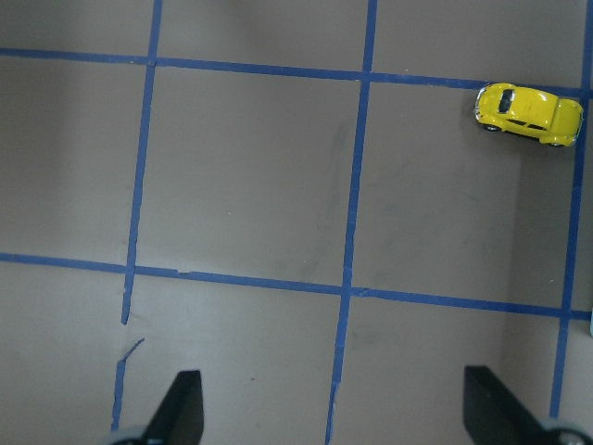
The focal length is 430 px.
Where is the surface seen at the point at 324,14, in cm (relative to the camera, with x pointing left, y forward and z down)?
(-2.9, 47.9, -23.1)

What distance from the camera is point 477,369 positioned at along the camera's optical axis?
140 mm

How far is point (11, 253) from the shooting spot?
50.2 centimetres

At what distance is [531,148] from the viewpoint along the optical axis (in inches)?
18.49

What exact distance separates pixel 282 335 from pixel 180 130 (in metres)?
0.259

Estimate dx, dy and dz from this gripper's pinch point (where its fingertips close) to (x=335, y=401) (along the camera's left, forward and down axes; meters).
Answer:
(-0.030, 0.321, 0.142)

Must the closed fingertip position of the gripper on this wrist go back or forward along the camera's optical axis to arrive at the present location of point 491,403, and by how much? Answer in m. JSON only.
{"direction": "back", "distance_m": 0.037}

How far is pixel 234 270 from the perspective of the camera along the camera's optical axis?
0.487 meters

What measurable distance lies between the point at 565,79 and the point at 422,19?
0.169 meters

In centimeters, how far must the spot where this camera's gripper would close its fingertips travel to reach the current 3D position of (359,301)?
32.5

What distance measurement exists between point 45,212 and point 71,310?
117mm

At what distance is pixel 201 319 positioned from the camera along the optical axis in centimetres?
48.9

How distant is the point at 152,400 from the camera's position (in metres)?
0.494

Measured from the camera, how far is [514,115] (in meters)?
0.438

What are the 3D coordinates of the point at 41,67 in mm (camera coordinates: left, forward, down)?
(299, 498, -180)

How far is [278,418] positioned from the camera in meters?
0.485

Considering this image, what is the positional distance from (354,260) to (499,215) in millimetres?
166

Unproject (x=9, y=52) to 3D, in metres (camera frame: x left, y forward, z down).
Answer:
(0.338, 0.500, -0.199)

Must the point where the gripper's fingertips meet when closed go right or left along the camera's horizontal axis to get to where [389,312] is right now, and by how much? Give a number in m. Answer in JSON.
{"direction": "right", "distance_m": 0.089}

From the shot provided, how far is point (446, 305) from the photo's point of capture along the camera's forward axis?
47.4 cm

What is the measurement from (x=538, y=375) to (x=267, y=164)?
0.377 m

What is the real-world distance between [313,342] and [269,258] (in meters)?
0.107
